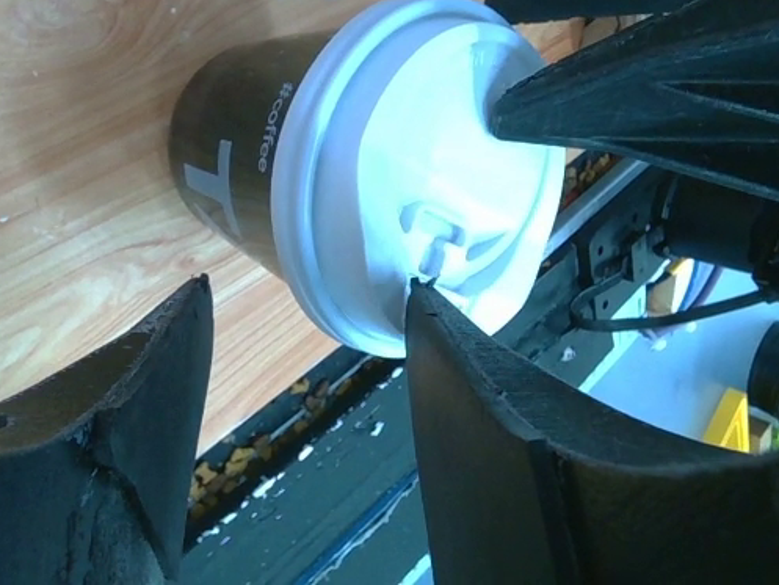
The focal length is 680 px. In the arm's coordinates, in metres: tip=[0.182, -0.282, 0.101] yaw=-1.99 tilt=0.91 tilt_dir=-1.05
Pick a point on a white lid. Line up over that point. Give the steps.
White lid: at (411, 196)
Going straight down, the gripper lands at: (308, 294)
Gap right in the image ≈ 0.019 m
Gap up in the image ≈ 0.022 m
Image right, in the arm's axes = (cos(yaw), sin(yaw)) = (cos(-1.99), sin(-1.99)) = (-0.407, -0.913)
Image up, in the arm's axes = (-sin(yaw), cos(yaw)) = (0.913, -0.407)
Move = gap right * image right + gap up * image up = 0.019 * (-0.407, -0.913) + 0.022 * (0.913, -0.407) = (0.012, -0.026) m
Target = tip + move = (0.182, -0.282) + (0.012, -0.026) = (0.194, -0.308) m
Length of the move = sqrt(0.012^2 + (-0.026)^2) = 0.029 m
Lined up before moving (within 0.02 m)? 0.029 >= 0.02, so no
